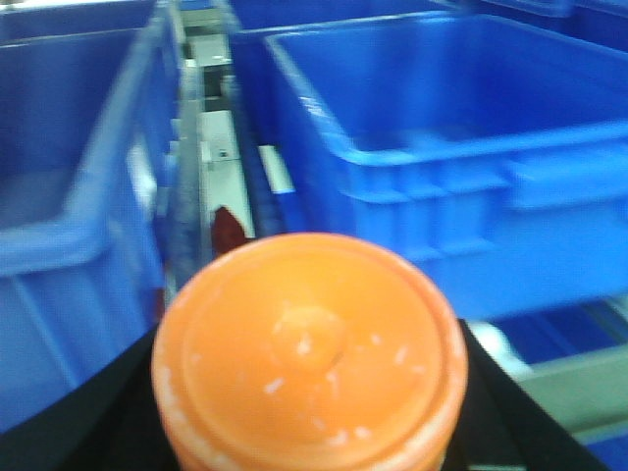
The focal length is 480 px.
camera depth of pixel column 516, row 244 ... 0.35 m
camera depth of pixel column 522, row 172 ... 0.30 m
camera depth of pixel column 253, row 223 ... 0.56 m
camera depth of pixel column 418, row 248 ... 0.33 m
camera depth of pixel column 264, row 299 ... 0.09 m
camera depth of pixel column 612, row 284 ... 0.39 m
